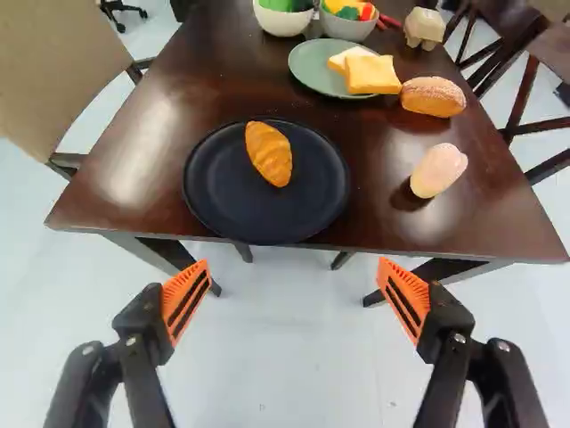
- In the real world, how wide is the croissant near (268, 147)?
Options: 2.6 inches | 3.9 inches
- 2.6 inches
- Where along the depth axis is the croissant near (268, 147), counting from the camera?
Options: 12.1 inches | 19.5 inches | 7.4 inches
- 12.1 inches
